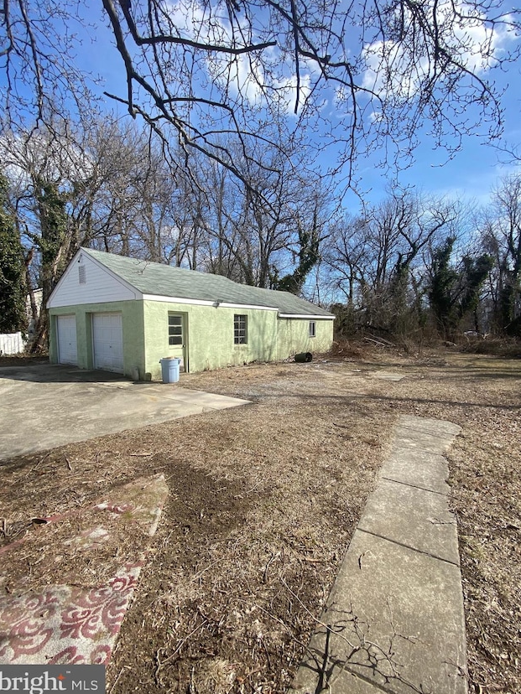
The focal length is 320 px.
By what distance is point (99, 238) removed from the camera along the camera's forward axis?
19.6m

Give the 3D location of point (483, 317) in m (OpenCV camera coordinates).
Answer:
(18.95, -2.55, 27.63)

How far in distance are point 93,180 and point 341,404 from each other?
252 inches

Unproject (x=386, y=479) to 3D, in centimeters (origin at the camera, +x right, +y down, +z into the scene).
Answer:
(142, 149, 367)

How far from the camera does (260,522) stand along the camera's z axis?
9.17 ft

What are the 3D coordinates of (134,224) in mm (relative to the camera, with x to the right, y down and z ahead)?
(-3812, -3724, 9719)

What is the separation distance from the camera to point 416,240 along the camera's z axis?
2628cm

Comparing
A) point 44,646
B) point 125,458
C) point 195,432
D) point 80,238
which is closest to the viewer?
point 44,646

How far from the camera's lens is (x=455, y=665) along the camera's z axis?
1627mm

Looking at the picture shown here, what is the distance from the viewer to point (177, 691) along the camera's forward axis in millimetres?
1495

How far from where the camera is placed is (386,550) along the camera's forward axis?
2479 mm

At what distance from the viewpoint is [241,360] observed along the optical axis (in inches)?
546

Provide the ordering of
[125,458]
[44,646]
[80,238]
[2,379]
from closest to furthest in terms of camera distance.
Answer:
[44,646]
[125,458]
[2,379]
[80,238]

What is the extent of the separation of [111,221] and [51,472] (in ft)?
54.3

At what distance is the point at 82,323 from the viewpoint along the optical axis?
473 inches

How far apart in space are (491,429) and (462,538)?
3.72 meters

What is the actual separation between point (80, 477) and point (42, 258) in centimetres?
1868

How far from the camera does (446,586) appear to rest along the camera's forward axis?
84.1 inches

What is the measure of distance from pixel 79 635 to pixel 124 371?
381 inches

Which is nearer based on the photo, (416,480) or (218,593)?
(218,593)

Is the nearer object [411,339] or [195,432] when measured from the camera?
[195,432]

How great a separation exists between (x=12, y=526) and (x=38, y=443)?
2.22 metres

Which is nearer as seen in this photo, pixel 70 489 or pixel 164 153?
pixel 70 489
